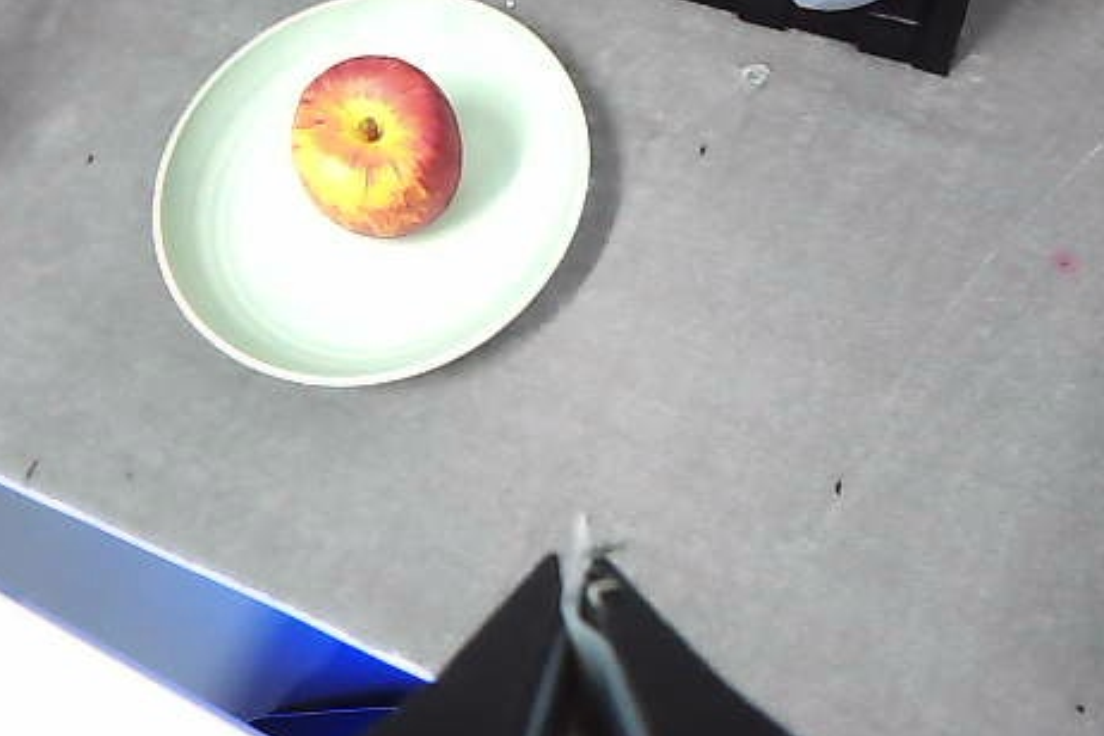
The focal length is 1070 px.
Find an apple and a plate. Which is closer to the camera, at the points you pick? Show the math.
Apple: at (373, 146), depth ≈ 43.6 cm
Plate: at (276, 283), depth ≈ 48.4 cm
Compare the depths: 43.6 < 48.4
Answer: apple
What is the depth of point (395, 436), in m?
0.457
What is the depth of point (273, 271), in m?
0.486
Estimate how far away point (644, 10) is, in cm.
51.7
